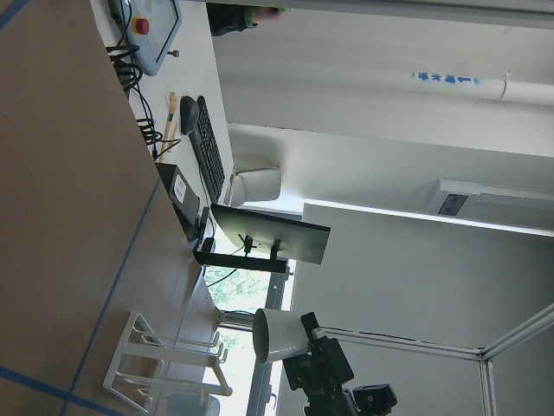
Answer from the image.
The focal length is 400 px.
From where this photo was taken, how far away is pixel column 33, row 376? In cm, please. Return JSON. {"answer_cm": 48.2}
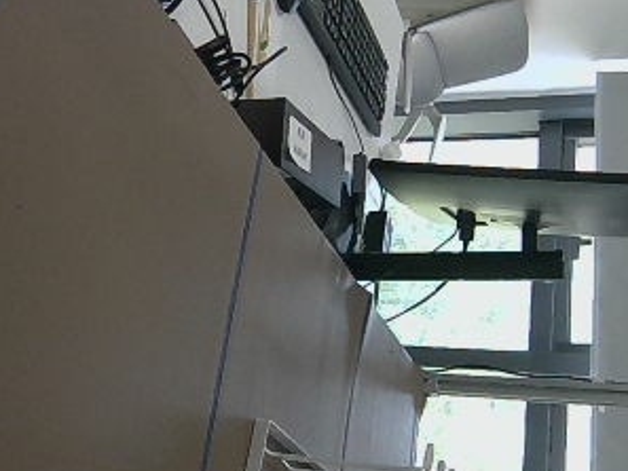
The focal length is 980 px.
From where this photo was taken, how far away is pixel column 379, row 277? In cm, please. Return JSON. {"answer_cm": 141.8}
